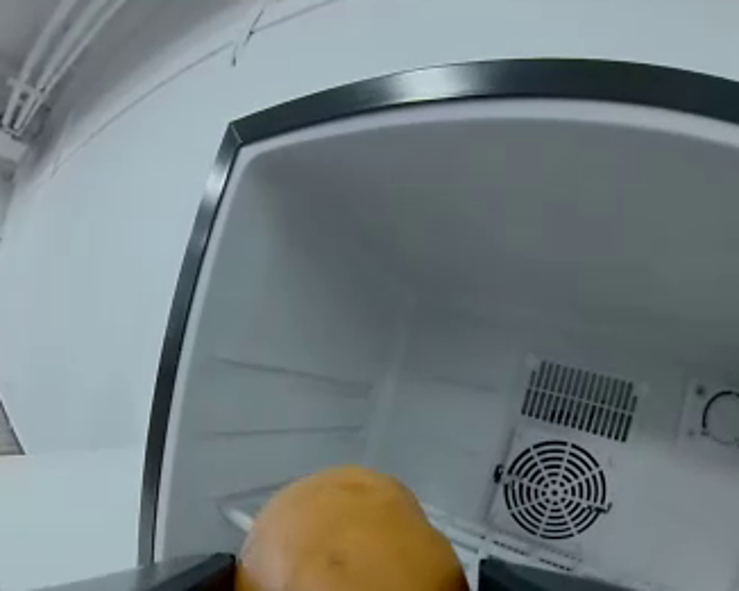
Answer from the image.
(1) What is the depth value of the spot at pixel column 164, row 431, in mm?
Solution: 150 mm
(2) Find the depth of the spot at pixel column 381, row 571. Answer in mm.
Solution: 58 mm
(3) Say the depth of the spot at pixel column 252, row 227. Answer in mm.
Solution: 180 mm
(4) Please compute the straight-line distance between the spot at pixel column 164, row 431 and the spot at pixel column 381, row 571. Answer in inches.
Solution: 5.7 in
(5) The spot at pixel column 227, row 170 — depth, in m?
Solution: 0.176 m
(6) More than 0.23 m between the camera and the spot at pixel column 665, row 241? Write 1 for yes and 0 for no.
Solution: 0
